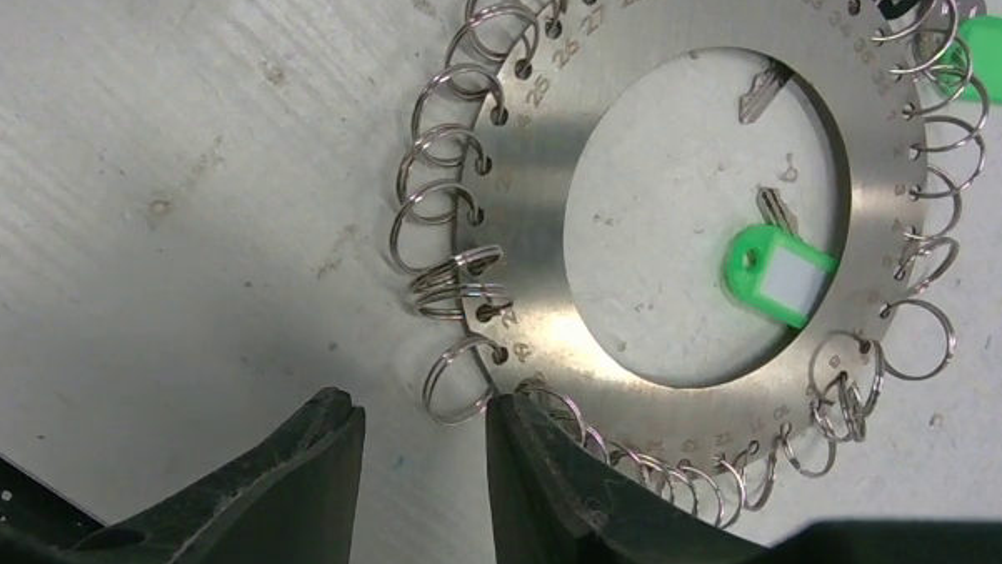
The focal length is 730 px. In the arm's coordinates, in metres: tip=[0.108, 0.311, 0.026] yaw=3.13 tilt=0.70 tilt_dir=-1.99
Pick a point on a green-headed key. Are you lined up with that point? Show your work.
Green-headed key: pixel (779, 271)
Where the gripper would land, going straight down: (391, 369)
Error right in the image ≈ 0.107 m
Error up in the image ≈ 0.018 m
Image right, in the arm's axes = (cos(yaw), sin(yaw)) = (cos(3.13), sin(3.13)) = (-1.000, 0.012)
Image up, in the arm's axes = (-sin(yaw), cos(yaw)) = (-0.012, -1.000)
Move = error right × image right + error up × image up = 0.107 × (-1.000, 0.012) + 0.018 × (-0.012, -1.000) = (-0.107, -0.017) m
Target = tip + move = (0.108, 0.311) + (-0.107, -0.017) = (0.001, 0.294) m
Length of the move = √((-0.107)² + (-0.017)²) = 0.108 m
Lined up (within 0.02 m)? 0.108 ≥ 0.02, so no
